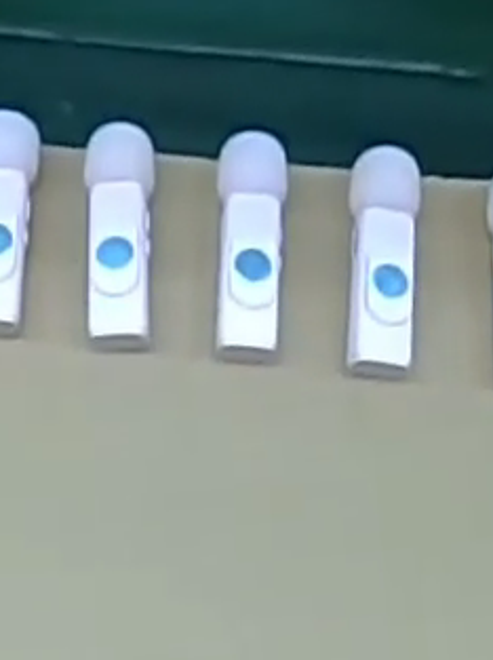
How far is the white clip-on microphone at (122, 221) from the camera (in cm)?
37.1
